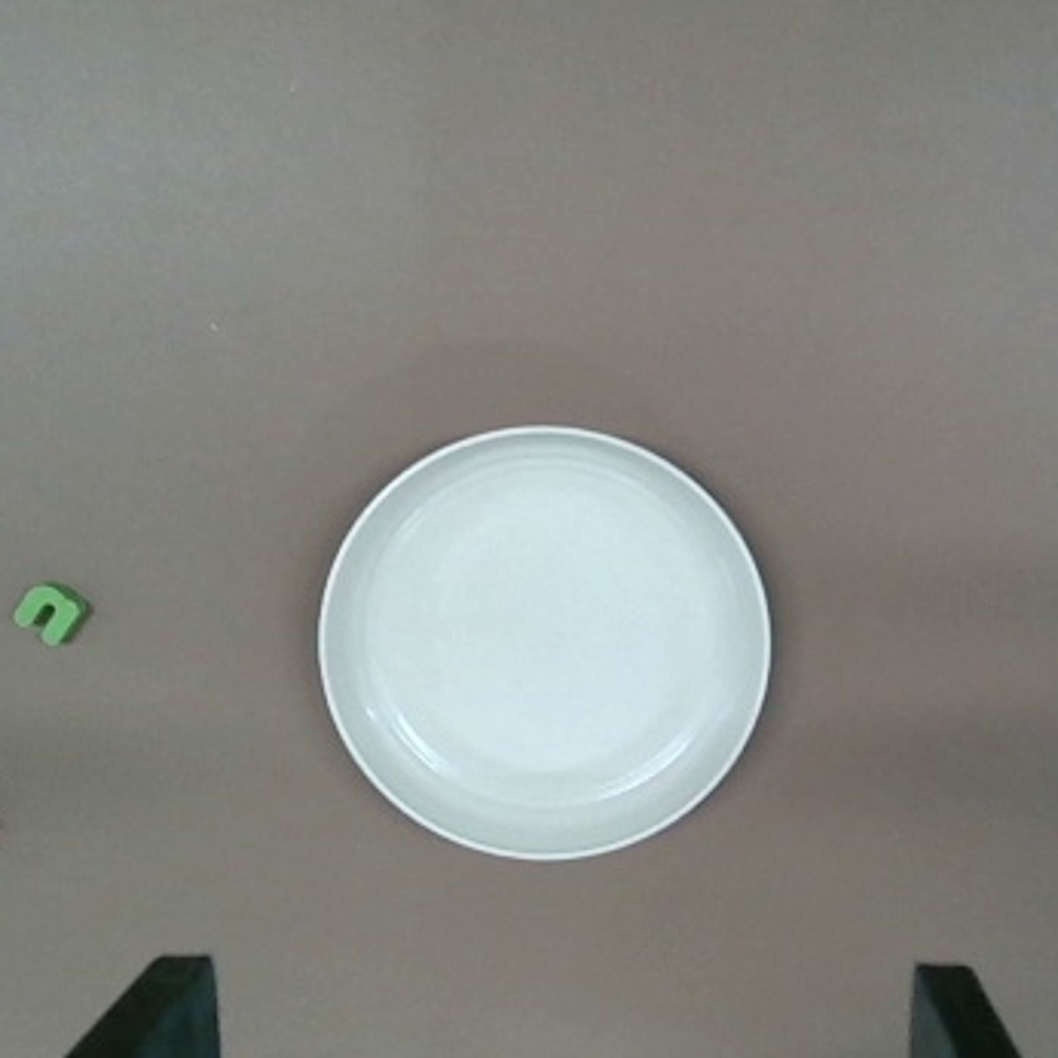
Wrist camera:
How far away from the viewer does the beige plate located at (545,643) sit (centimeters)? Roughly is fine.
54cm
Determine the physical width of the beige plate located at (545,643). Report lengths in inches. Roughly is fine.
8in
